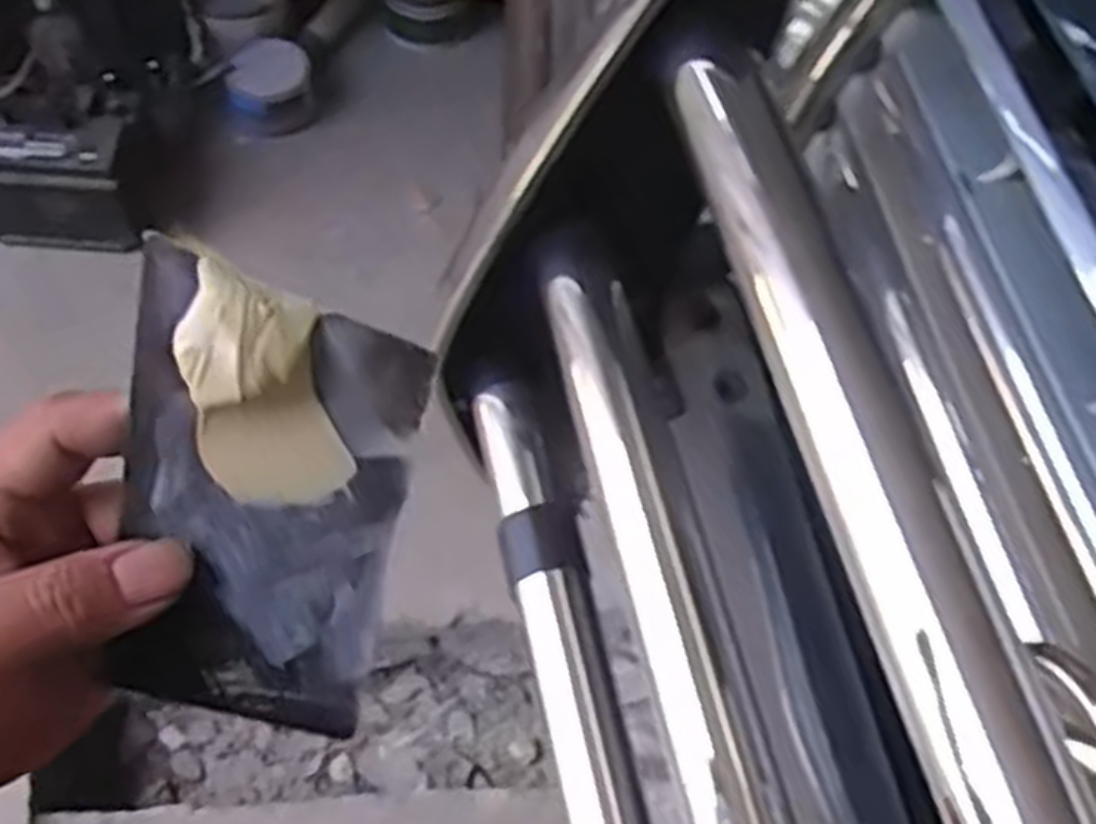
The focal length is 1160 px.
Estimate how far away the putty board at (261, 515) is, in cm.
30.6
